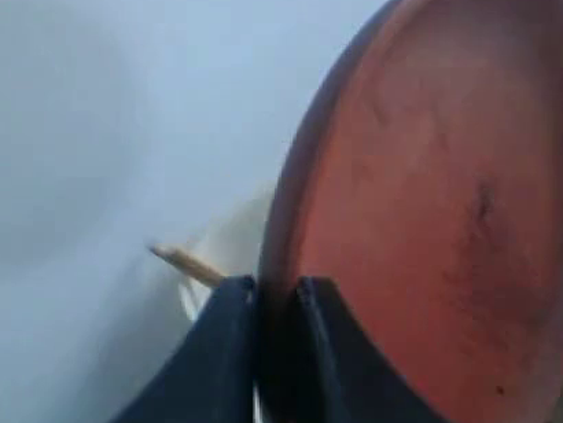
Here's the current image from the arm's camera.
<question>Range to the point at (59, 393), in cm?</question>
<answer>42.5</answer>
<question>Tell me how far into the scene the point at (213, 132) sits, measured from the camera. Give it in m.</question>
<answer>0.405</answer>
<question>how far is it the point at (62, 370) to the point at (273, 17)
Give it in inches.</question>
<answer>9.7</answer>
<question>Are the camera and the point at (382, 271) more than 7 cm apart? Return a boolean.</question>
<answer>True</answer>
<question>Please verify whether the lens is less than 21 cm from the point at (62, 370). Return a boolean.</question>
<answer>False</answer>
